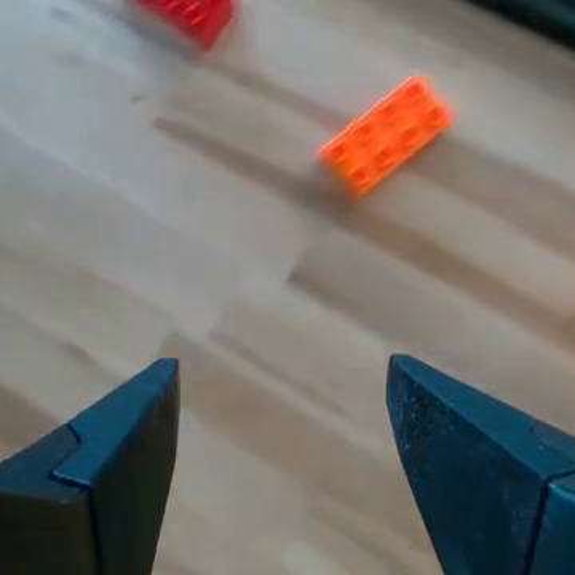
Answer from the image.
For my lab report, what is the width of the orange block located at column 398, row 126, in cm? Tell me briefly.

About 3.3 cm, judging by the image.

How long is the orange block located at column 398, row 126 physically, in cm? Tell me briefly.

Somewhere around 6.4 cm.

Find the depth of the orange block located at column 398, row 126. [cm] Tell me briefly.

About 27.0 cm from the camera.

